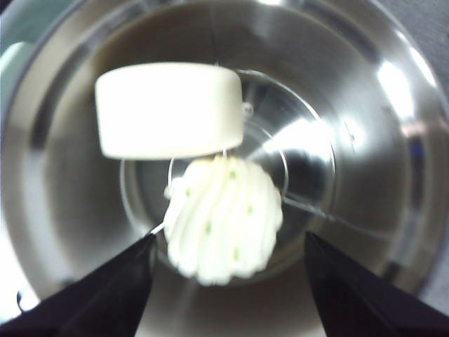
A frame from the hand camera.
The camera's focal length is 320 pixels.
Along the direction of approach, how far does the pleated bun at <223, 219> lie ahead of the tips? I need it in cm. Close to 0.7 cm.
